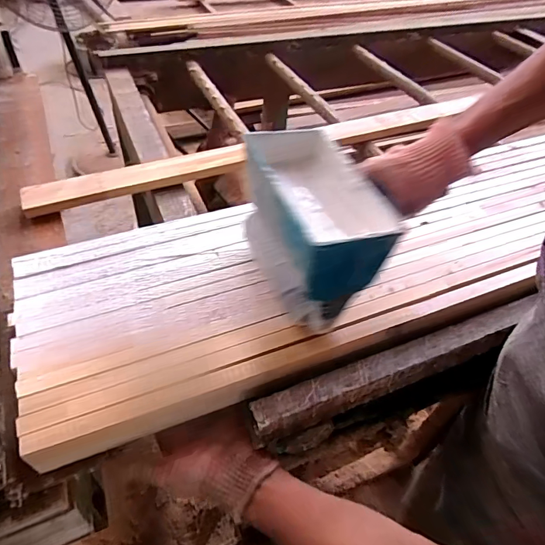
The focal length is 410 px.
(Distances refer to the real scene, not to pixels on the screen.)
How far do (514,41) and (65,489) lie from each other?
1.988m

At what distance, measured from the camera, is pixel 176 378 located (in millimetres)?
426

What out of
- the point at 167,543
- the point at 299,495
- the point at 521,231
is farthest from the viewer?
the point at 167,543

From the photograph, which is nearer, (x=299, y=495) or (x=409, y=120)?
(x=299, y=495)

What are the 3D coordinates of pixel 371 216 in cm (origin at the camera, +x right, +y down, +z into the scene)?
(9.5, -5.3, 39.5)

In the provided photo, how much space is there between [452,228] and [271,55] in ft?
2.853

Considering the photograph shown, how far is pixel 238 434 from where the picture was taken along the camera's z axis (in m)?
0.450

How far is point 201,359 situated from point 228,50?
106.5 cm

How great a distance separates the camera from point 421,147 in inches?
17.20

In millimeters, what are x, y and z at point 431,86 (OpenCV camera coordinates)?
(575, -675, 1493)

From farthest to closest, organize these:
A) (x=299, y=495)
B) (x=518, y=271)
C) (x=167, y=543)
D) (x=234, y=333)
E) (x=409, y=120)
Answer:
(x=167, y=543)
(x=409, y=120)
(x=518, y=271)
(x=234, y=333)
(x=299, y=495)

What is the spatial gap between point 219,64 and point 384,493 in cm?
125.2

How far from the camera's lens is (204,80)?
3.508 ft

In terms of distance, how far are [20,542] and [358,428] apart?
41.4 centimetres

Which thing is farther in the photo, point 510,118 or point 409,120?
point 409,120

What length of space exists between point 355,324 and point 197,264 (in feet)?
0.698

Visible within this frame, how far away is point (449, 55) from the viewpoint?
152.6cm

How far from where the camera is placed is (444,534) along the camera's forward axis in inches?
22.79

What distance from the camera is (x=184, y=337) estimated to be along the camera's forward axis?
1.500 ft

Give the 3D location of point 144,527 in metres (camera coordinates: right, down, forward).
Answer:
(-0.332, 0.661, 1.076)

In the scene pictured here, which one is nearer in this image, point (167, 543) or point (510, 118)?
point (510, 118)

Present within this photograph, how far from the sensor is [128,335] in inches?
17.88

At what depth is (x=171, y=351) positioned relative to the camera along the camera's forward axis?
445 millimetres
